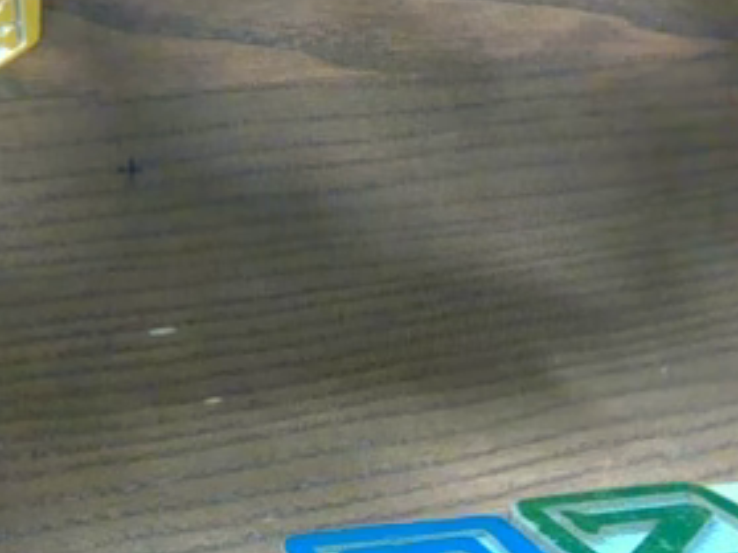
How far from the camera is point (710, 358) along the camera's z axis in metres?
0.215

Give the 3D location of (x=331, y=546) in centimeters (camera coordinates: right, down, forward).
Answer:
(-0.4, 3.1, 9.8)

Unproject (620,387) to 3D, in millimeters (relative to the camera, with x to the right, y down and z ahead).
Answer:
(57, 26, 205)

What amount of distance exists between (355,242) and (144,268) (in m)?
0.047

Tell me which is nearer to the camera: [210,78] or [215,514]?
[215,514]

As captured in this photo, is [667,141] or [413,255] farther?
[667,141]

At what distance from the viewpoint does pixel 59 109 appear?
0.175m

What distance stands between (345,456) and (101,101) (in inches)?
3.58

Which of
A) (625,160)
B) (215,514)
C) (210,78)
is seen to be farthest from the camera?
(625,160)

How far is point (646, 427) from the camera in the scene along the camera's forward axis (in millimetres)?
205

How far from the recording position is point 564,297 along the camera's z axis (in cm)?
20.6

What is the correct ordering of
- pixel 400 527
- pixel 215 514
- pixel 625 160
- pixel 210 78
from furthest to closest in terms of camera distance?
1. pixel 625 160
2. pixel 210 78
3. pixel 215 514
4. pixel 400 527

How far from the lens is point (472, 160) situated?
206 millimetres

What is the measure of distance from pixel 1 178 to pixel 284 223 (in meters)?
0.060

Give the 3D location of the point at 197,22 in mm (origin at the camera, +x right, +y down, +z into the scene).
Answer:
(-38, -56, 190)

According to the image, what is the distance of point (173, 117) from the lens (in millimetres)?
183

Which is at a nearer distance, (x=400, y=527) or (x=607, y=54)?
(x=400, y=527)

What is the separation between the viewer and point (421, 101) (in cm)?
20.4

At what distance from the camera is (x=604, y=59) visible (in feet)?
0.736

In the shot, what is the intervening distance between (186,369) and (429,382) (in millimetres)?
53

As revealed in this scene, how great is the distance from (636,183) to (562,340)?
4.5cm

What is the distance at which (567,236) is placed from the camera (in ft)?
0.687
